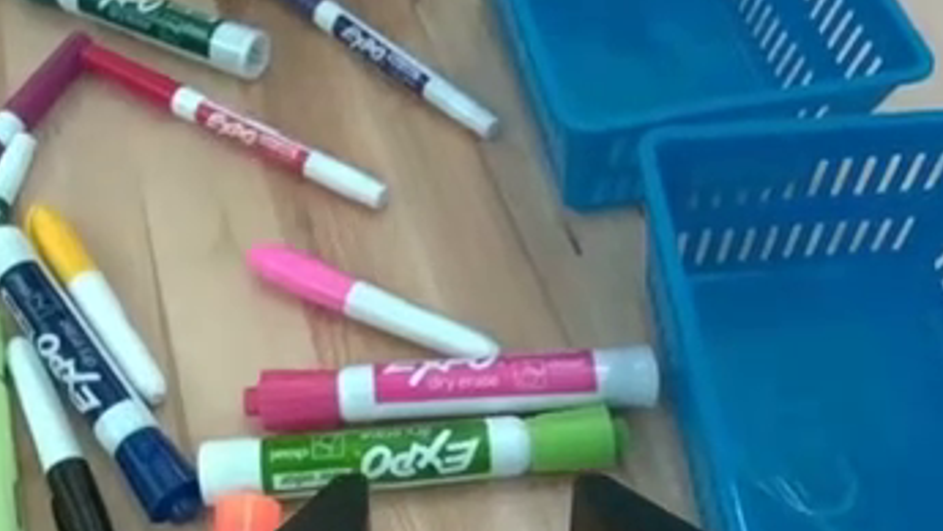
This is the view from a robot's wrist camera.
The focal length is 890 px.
In the pointing direction, the distance still to close between the jaws and the green marker @ 411,450 is 13 cm.
